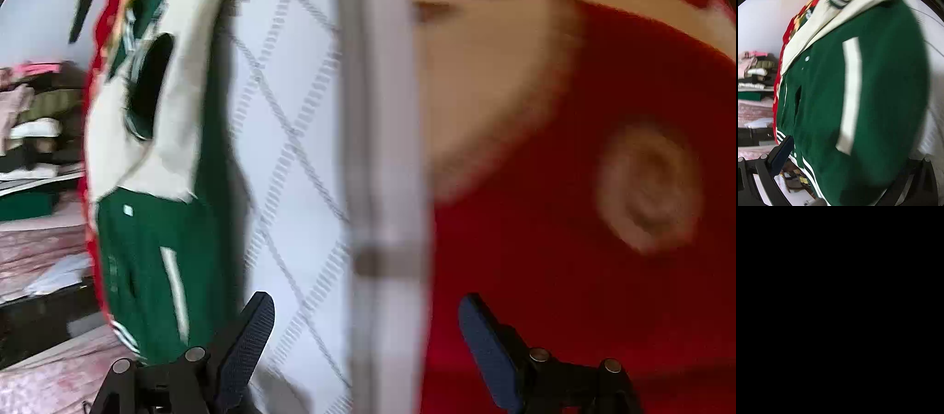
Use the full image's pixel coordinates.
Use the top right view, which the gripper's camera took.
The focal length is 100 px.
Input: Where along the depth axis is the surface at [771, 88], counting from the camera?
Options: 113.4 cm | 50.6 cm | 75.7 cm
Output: 113.4 cm
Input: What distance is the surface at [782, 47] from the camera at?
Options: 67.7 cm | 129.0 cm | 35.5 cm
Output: 67.7 cm
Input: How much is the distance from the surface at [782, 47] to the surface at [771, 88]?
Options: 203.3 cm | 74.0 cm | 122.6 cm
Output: 74.0 cm
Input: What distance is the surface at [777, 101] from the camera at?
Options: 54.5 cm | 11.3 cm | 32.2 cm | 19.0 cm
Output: 54.5 cm
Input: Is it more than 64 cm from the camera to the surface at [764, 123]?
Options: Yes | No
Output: Yes
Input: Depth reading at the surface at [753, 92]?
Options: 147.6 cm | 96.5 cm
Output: 96.5 cm
